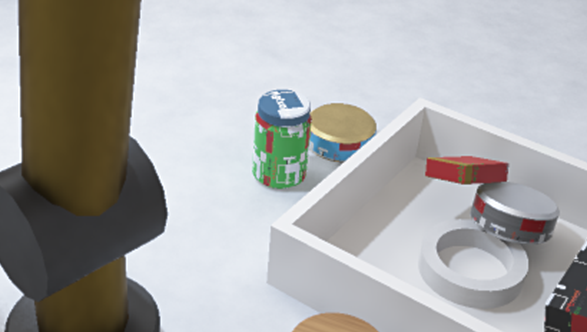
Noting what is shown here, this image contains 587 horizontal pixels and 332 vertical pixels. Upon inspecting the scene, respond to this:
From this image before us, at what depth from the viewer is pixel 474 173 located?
2.968 feet

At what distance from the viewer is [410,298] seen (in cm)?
76.0

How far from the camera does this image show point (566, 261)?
0.924 metres

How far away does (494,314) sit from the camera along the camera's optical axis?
0.853 metres

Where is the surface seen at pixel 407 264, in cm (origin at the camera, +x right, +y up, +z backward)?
(11.6, -10.0, -90.1)

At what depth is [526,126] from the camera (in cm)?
113.3

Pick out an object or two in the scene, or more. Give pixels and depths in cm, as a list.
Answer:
- can (514, 212): 88.0 cm
- jar (281, 139): 94.3 cm

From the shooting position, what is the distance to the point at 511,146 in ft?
3.188

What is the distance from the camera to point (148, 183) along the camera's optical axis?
2.216 ft

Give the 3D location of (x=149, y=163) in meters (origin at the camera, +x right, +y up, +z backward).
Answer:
(-0.114, 0.002, -0.678)

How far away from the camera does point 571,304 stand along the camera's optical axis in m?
0.747

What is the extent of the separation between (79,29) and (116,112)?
0.082 metres
